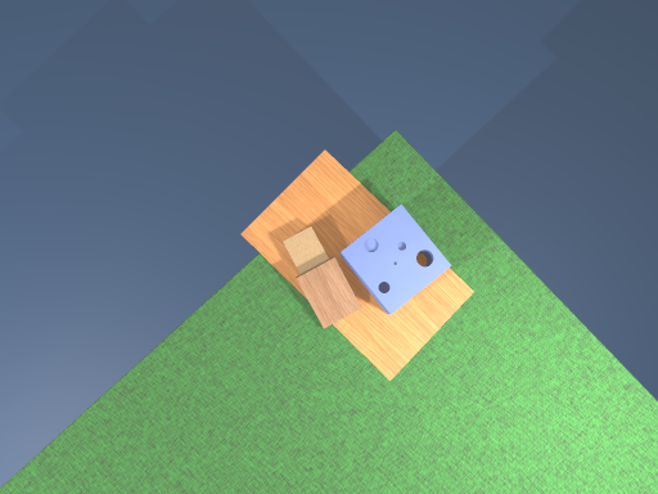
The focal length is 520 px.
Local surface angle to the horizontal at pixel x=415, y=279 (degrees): 0
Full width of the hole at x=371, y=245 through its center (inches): 1.1
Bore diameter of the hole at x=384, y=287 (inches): 0.8
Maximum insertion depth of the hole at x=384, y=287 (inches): 1.1
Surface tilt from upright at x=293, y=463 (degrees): 90
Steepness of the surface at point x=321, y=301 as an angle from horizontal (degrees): 16
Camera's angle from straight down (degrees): 6
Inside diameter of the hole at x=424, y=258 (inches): 1.3
